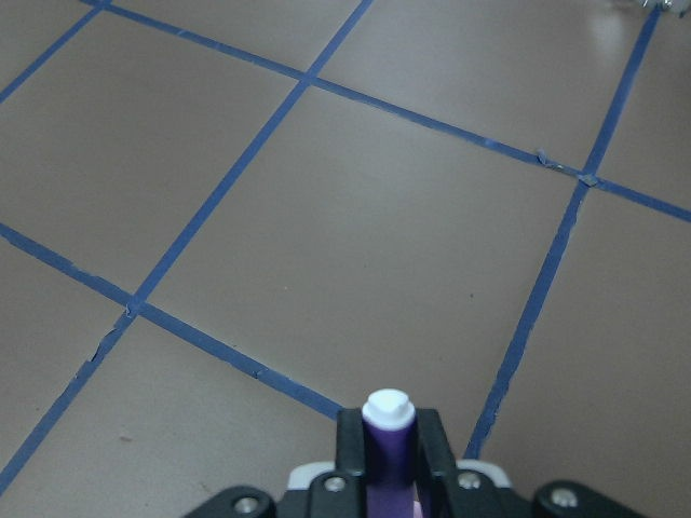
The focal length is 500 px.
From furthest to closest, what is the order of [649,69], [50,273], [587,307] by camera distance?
[649,69] > [50,273] > [587,307]

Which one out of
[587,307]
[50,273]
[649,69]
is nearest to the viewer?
[587,307]

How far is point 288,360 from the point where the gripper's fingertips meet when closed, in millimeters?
176

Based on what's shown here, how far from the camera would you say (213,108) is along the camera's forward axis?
1.420ft

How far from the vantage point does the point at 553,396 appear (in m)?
0.310

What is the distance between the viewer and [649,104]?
0.412 metres

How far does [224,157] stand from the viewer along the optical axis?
16.06 inches

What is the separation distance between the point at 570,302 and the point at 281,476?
0.218 metres

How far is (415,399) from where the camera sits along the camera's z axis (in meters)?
0.313

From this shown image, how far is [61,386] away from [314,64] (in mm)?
328

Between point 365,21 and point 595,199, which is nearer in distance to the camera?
point 595,199

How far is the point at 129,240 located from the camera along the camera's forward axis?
0.376 m

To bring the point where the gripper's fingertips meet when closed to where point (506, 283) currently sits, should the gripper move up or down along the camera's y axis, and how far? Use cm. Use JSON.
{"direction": "up", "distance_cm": 4.2}

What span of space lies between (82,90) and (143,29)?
0.088 metres

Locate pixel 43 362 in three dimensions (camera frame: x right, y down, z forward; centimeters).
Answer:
(-20.5, 6.8, 33.5)

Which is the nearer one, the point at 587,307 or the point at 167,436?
the point at 167,436

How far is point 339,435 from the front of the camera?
13.7 centimetres

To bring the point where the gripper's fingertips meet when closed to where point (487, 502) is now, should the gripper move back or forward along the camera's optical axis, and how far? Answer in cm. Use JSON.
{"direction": "back", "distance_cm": 5.6}

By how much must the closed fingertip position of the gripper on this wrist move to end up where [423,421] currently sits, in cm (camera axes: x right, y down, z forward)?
(0.9, -1.2, -1.7)

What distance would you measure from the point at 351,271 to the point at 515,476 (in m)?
0.165

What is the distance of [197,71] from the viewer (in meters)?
0.454

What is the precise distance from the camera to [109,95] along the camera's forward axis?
1.463ft

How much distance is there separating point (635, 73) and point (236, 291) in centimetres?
37.9

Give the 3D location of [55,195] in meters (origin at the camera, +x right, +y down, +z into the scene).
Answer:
(-0.233, -0.052, 0.398)

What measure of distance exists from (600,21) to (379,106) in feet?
0.746

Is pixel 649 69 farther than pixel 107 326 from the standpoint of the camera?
Yes

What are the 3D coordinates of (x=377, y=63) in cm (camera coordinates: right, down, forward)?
(2.6, -17.7, 44.8)
